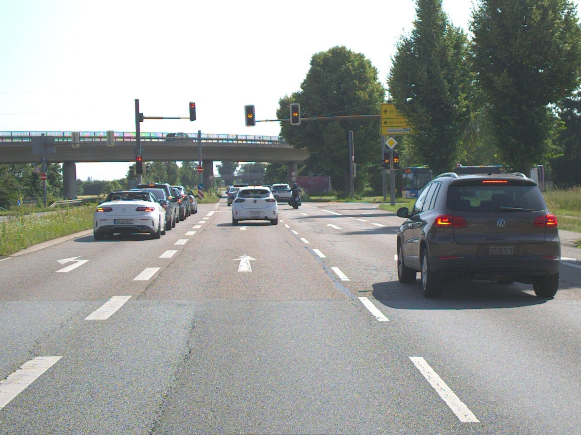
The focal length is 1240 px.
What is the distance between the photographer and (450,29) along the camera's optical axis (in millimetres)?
65728

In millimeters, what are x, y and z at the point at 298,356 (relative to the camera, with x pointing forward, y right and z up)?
(11180, 71, -1241)

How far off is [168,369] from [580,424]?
372cm

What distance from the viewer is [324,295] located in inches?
690

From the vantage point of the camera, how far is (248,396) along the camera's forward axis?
29.8ft

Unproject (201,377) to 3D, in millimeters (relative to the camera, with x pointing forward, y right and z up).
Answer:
(9941, -710, -1273)

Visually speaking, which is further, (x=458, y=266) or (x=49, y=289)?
(x=49, y=289)

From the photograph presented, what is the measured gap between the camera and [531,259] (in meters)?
15.4

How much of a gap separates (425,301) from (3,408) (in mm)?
8878

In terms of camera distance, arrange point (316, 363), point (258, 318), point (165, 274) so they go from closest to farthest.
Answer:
1. point (316, 363)
2. point (258, 318)
3. point (165, 274)

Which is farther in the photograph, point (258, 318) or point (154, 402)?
point (258, 318)

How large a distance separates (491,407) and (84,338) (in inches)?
203

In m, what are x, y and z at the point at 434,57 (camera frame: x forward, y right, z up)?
(64.92, 7.51, 8.29)

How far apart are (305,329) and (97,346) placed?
2.51 metres

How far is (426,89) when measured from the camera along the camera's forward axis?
213 ft

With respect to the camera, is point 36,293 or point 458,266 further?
point 36,293

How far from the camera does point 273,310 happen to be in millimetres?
15416

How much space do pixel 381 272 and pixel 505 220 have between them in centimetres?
710

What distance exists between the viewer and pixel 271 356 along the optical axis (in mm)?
11129

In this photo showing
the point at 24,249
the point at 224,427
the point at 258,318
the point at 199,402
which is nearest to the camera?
the point at 224,427

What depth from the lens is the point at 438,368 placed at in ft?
34.3

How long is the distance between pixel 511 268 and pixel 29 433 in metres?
8.69

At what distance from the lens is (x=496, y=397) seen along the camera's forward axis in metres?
9.14
